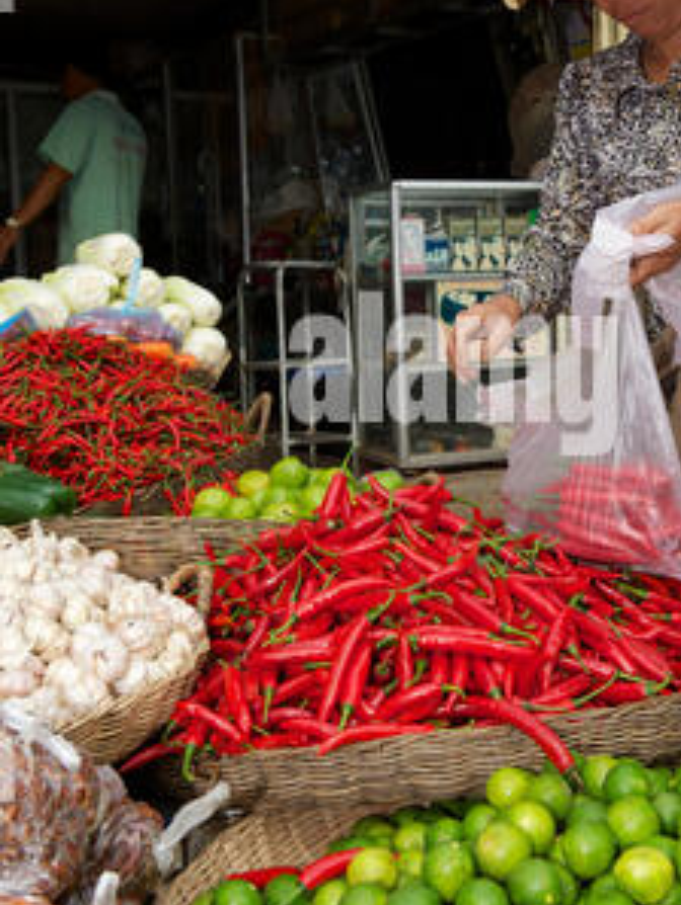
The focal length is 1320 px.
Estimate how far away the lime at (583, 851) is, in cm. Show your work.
Endpoints: (587, 821), (587, 882)
Actual size: about 7.9 cm
Size in pixels = 882 - 821 = 61 px
Depth = focal length * actual size / size in pixels = 1320 * 7.9 / 61 = 171.0 cm
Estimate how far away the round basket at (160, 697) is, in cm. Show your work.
Endpoints: (211, 570), (86, 758)
Actual size: about 31.6 cm
Size in pixels = sqrt((211 - 86)^2 + (758 - 570)^2) = 226 px
Depth = focal length * actual size / size in pixels = 1320 * 31.6 / 226 = 184.6 cm
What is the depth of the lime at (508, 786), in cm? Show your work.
Endpoints: (485, 788), (528, 788)
Actual size: about 6.2 cm
Size in pixels = 528 - 485 = 43 px
Depth = focal length * actual size / size in pixels = 1320 * 6.2 / 43 = 190.3 cm
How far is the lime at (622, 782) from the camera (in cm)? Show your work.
Endpoints: (601, 785), (650, 785)
Actual size: about 7.1 cm
Size in pixels = 650 - 601 = 49 px
Depth = focal length * actual size / size in pixels = 1320 * 7.1 / 49 = 191.3 cm
